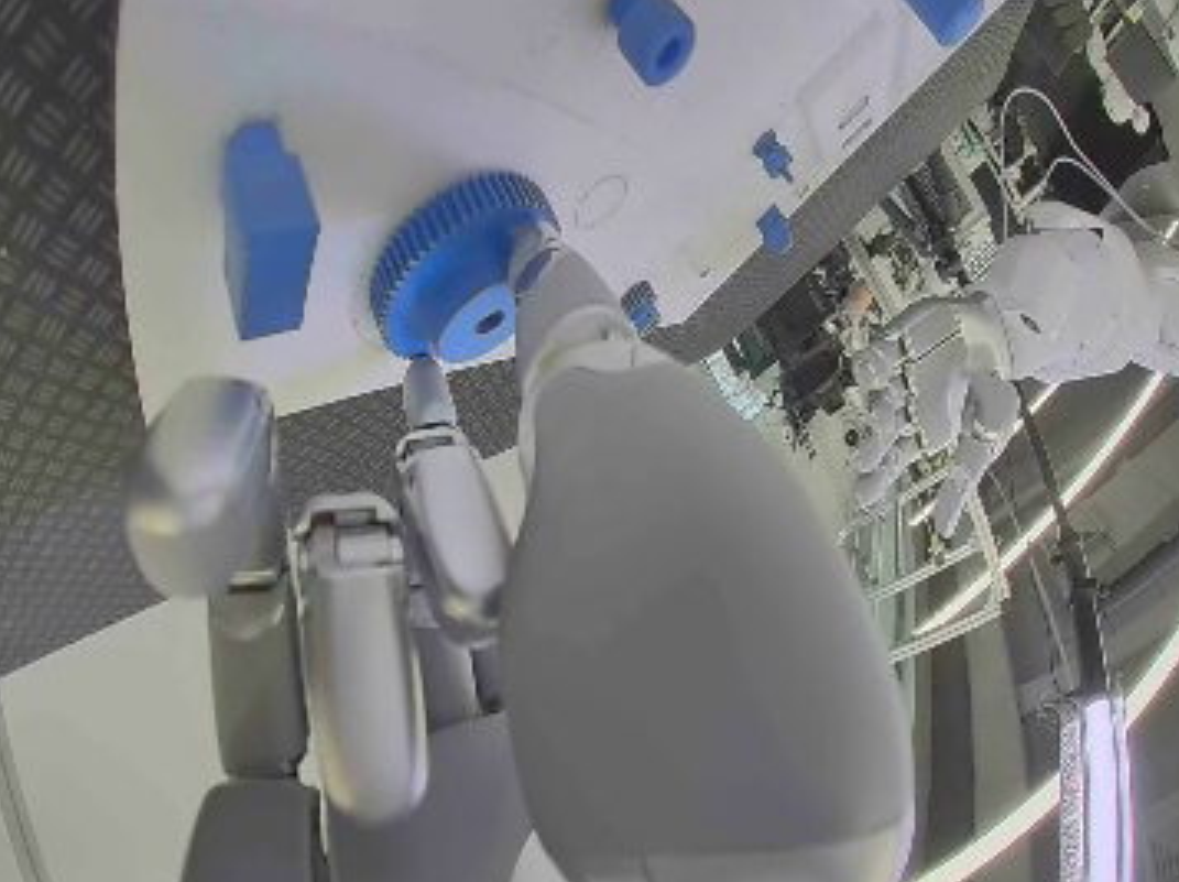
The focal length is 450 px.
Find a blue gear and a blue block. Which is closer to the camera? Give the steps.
Blue gear: at (437, 282), depth ≈ 11.5 cm
Blue block: at (272, 229), depth ≈ 5.6 cm
Depths: 5.6 < 11.5
Closer: blue block
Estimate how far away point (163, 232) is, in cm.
6.5
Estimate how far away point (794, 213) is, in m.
0.320
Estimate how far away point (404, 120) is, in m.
0.083
